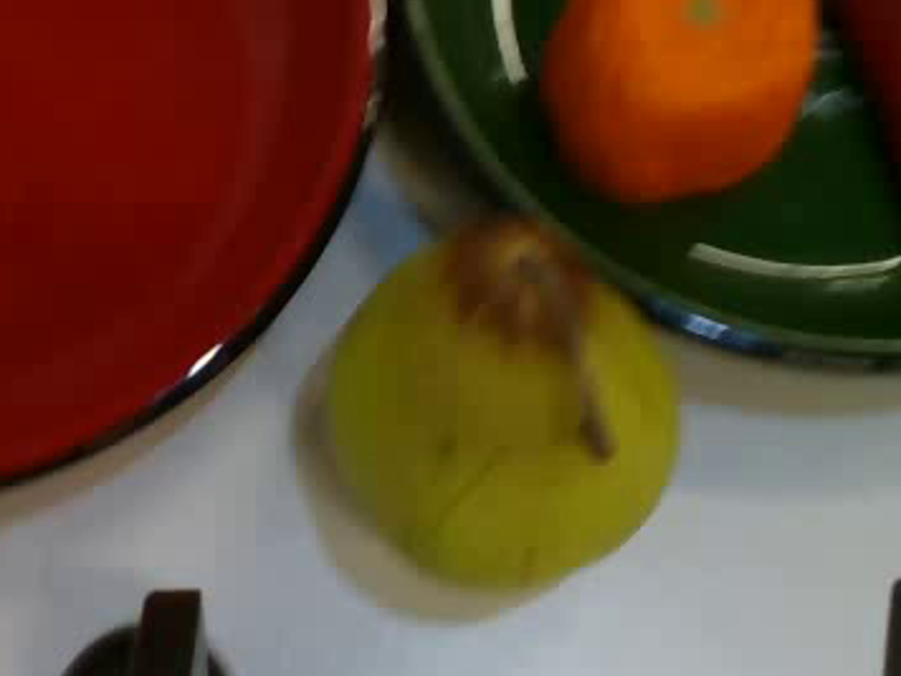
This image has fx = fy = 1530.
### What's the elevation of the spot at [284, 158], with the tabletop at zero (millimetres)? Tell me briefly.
It's 17 mm up.

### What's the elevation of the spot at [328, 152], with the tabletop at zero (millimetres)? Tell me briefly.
Its height is 29 mm.

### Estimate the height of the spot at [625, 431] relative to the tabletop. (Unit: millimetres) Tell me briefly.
Its height is 68 mm.

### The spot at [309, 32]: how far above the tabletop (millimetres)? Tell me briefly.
It's 21 mm up.

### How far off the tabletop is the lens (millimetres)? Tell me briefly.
It's 365 mm up.

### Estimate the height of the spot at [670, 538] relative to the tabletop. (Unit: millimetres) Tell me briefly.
Its height is 0 mm.

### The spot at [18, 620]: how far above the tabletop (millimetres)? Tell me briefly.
Its height is 0 mm.

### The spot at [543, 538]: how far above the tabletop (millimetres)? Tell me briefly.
Its height is 51 mm.

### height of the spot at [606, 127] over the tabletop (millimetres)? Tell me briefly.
It's 31 mm up.

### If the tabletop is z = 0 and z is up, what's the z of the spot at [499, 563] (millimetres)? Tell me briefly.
Its height is 43 mm.

